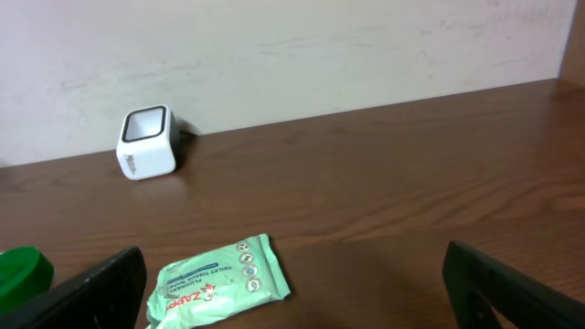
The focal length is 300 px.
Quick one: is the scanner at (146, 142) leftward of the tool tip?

yes

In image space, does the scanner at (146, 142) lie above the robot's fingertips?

Yes.

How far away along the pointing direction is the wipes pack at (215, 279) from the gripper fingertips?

About 13 cm.

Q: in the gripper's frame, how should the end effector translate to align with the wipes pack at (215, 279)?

7 cm left and 13 cm down to line up with the wipes pack at (215, 279).

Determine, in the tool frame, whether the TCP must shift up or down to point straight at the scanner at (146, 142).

In the tool frame, the vertical direction toward the scanner at (146, 142) is down.

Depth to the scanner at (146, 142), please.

It's about 47 cm away.

